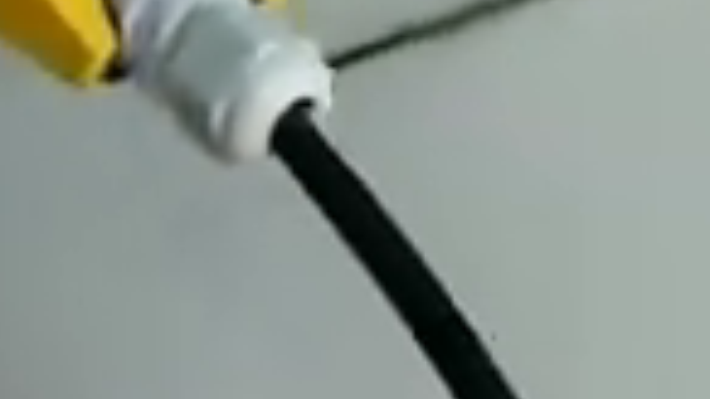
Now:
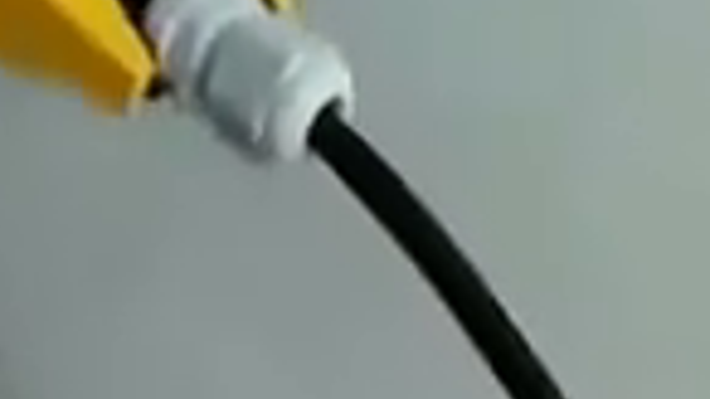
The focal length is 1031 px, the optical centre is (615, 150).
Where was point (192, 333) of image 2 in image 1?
[130, 312]
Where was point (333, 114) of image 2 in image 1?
moved
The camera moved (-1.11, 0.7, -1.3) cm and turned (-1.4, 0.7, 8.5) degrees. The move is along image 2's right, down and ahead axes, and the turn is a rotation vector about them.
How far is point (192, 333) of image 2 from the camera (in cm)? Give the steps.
Same point in image 1: (130, 312)
Lens distortion: too large to triangulate
Depth ≈ 30.8 cm
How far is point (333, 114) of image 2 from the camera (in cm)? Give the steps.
Same point in image 1: it moved, so can't triangulate
Depth ≈ 13.6 cm
